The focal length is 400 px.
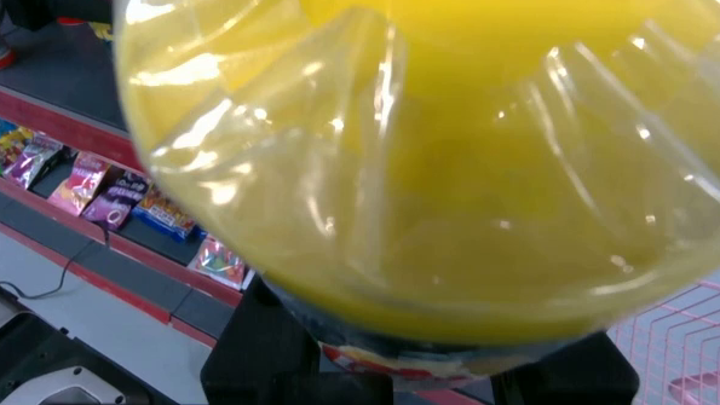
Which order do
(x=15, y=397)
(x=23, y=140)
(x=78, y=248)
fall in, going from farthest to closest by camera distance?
(x=78, y=248), (x=23, y=140), (x=15, y=397)

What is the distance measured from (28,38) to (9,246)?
1180mm

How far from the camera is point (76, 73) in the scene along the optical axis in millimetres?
536

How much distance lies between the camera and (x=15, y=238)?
4.670 ft

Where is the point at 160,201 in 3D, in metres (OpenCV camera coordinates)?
(-0.435, -0.002, 0.868)

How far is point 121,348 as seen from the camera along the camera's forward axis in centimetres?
121.0

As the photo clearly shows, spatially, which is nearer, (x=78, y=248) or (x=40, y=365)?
(x=40, y=365)

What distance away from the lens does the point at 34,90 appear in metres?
0.513

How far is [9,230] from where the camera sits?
140.9cm

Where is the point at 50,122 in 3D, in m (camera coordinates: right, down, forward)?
(-0.383, -0.099, 0.492)

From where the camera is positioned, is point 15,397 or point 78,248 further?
point 78,248

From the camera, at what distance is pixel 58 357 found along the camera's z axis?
0.437 meters

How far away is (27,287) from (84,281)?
0.198 metres

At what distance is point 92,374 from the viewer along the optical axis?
0.423 metres

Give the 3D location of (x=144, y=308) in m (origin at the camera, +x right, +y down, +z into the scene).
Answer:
(-0.670, 0.332, 1.237)

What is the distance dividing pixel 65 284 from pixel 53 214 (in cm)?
52.1

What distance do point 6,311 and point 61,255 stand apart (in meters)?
1.074

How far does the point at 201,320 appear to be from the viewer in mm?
1156

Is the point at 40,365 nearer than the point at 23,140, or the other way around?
the point at 40,365

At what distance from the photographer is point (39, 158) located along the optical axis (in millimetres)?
991

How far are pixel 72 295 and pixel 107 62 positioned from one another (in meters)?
1.087

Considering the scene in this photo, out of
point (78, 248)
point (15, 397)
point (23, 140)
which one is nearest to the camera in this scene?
point (15, 397)

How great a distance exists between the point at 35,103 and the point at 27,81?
6.0 cm
